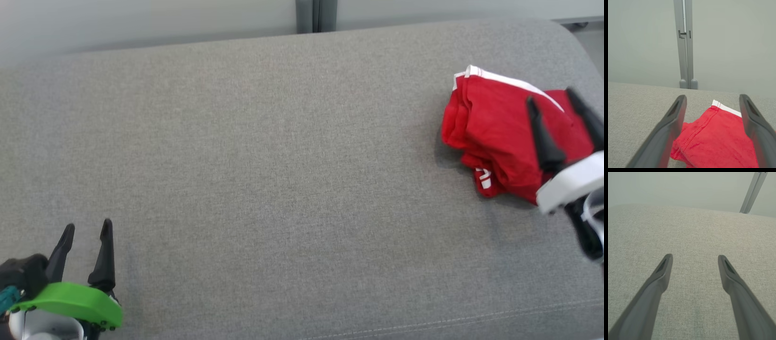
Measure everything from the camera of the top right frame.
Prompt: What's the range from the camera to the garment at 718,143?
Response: About 17.6 centimetres.

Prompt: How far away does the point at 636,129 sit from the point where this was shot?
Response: About 29.5 centimetres.

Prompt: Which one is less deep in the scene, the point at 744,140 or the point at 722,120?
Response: The point at 744,140 is in front.

